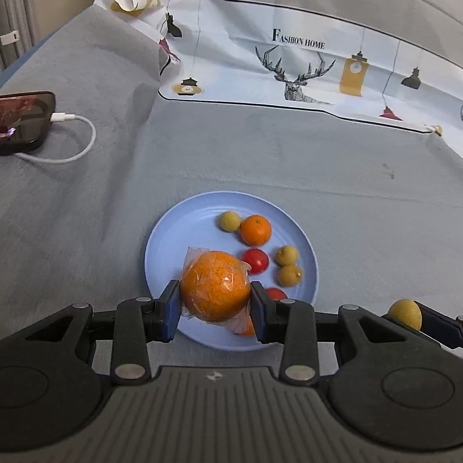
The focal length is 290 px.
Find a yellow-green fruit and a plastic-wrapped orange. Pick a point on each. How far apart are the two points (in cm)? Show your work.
Yellow-green fruit: pixel (405, 311), depth ≈ 15.8 cm
Plastic-wrapped orange: pixel (215, 290), depth ≈ 12.6 cm
Offset in the image plane ≈ 13.2 cm
Depth offset = 15.8 - 12.6 = 3.2 cm
Total distance = √(offset in the image plane² + depth offset²) = √(13.2² + 3.2²) = 13.6 cm
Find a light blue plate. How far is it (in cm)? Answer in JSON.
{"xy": [191, 223], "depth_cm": 35.4}
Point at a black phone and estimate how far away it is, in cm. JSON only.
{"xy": [10, 123], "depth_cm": 19.9}
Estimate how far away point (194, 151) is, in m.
0.44
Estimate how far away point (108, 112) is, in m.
0.31
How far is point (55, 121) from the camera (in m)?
0.22
